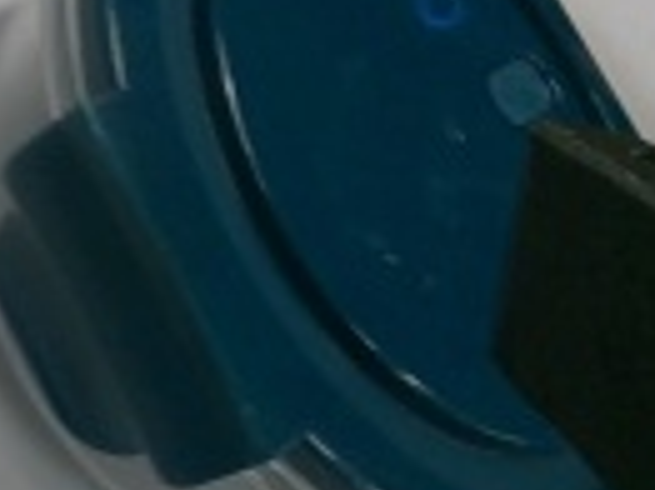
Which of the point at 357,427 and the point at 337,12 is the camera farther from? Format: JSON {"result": "point at 337,12"}
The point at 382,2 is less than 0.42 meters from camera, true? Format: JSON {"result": true}
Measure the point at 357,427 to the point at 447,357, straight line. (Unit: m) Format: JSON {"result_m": 0.024}
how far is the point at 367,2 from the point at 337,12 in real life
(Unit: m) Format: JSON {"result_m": 0.010}
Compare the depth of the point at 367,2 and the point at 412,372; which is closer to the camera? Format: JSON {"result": "point at 412,372"}
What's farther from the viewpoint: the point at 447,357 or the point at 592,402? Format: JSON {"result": "point at 447,357"}
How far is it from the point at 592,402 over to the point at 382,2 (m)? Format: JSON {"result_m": 0.108}
